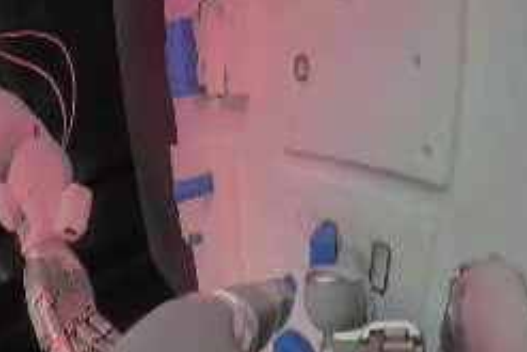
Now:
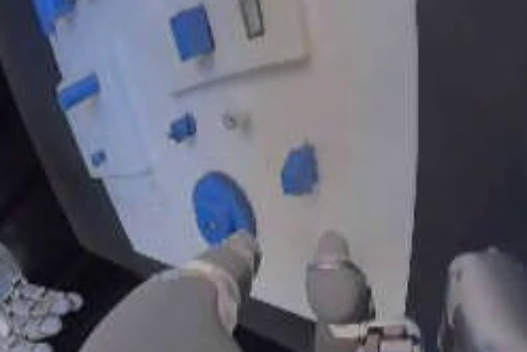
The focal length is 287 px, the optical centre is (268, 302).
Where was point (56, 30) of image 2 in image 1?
[182, 101]
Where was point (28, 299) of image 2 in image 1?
[94, 329]
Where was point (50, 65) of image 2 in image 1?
[167, 117]
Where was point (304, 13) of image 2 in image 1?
[424, 300]
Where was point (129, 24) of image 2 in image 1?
[257, 164]
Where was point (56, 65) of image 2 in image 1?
[175, 126]
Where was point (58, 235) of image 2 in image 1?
[132, 231]
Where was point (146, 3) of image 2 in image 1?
[279, 162]
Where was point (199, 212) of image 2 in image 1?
out of view
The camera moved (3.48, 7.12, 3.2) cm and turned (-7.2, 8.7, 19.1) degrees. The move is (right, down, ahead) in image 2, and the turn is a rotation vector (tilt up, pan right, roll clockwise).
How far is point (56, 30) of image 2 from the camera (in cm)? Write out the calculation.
Match in image 1: (182, 101)
Lens distortion: too large to triangulate
Depth by eye ~ 20.8 cm
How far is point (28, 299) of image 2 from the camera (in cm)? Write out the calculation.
Match in image 1: (94, 329)
Lens distortion: too large to triangulate
Depth by eye ~ 27.8 cm
